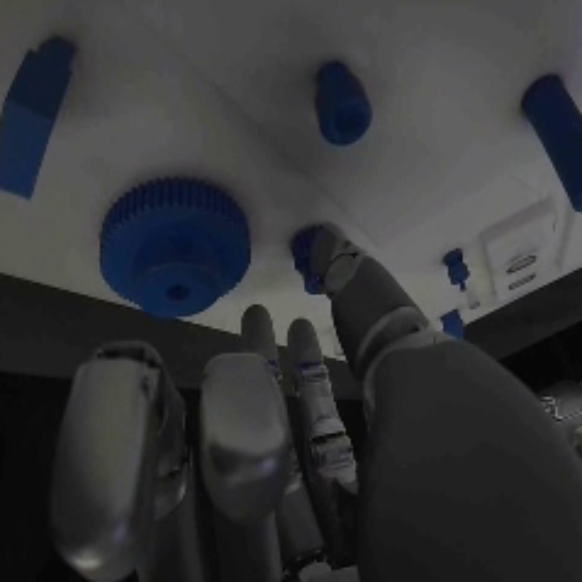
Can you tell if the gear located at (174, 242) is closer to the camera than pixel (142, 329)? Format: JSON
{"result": true}
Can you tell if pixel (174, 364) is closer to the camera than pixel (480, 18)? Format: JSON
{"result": false}
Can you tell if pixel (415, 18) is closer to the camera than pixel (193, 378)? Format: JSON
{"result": true}
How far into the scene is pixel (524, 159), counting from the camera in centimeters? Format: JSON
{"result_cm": 11.1}
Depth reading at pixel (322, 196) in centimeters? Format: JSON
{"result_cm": 13.9}
